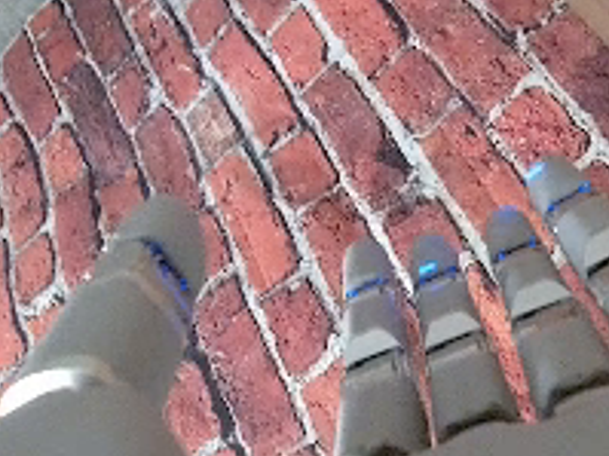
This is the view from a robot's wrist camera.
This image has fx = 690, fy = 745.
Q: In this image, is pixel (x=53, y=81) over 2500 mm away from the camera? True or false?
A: false
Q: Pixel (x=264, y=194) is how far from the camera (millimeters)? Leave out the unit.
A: 792
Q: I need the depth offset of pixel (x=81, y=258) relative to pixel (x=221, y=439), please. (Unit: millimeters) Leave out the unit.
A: 216
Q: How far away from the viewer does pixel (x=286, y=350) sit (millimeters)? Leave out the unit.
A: 689
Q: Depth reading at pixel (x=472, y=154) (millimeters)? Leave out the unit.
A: 671
